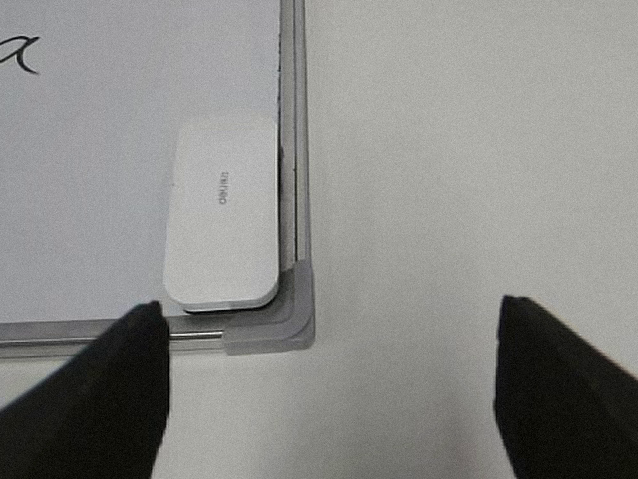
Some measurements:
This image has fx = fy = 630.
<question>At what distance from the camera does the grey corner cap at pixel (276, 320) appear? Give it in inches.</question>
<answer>Somewhere near 13.8 in.</answer>
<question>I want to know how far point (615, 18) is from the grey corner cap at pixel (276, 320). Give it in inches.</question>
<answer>It comes to 14.2 in.</answer>
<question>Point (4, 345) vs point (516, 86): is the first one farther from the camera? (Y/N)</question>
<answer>N</answer>
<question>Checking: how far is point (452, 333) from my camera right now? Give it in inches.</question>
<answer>The camera is 13.9 in from point (452, 333).</answer>
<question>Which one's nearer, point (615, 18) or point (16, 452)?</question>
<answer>That would be point (16, 452).</answer>
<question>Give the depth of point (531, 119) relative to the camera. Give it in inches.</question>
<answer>Close to 17.0 in.</answer>
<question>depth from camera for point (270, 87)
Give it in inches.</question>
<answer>Estimated at 17.6 in.</answer>
